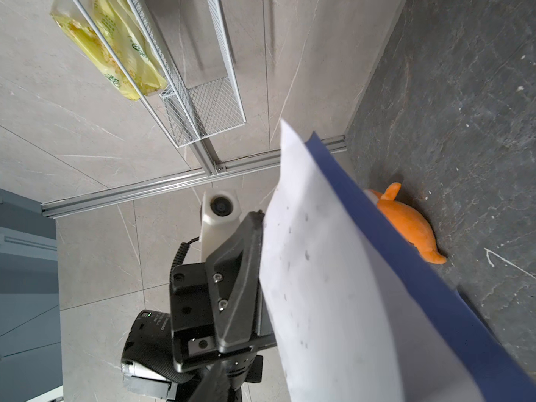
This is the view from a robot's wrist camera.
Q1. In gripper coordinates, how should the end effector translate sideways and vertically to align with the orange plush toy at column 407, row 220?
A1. Shift 22.7cm right and 10.4cm down.

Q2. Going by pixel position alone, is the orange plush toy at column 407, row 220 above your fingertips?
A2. Yes.

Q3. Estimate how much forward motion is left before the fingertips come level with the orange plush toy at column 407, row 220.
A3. That'd be 35.3cm.

